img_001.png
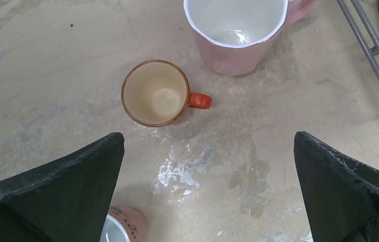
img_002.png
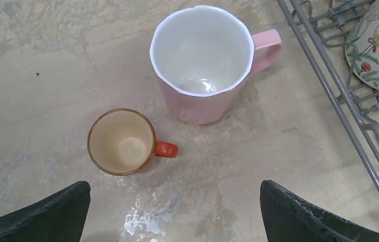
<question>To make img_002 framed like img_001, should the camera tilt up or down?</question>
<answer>down</answer>
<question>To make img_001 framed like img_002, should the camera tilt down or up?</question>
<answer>up</answer>
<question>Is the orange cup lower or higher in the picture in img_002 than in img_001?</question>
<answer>lower</answer>
